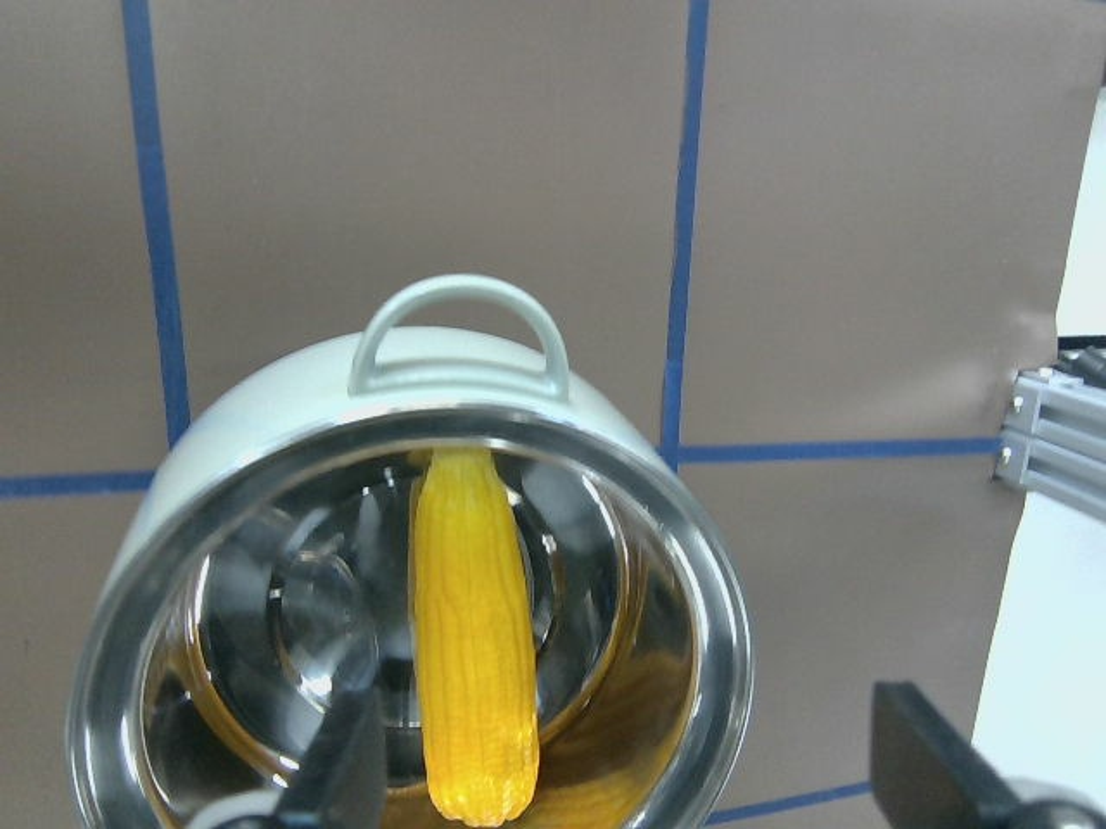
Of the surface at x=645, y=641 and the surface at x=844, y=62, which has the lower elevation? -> surface at x=844, y=62
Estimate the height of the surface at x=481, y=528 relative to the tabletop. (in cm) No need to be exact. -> 9
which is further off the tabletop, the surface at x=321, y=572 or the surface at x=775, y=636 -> surface at x=321, y=572
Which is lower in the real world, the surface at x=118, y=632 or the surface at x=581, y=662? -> surface at x=581, y=662
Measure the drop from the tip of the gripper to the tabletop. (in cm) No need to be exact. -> 23
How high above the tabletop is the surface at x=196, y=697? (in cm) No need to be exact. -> 7
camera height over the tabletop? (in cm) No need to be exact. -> 36
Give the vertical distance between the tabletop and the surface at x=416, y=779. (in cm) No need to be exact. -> 7
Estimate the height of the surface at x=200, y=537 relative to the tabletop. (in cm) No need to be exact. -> 14
